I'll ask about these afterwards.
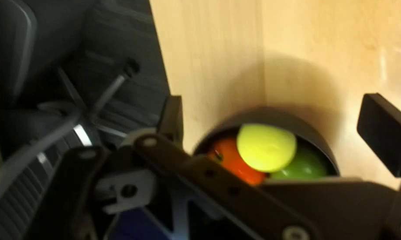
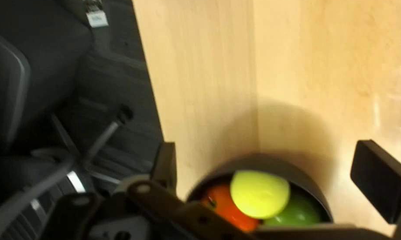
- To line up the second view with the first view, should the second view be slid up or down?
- Up
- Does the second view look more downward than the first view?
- No
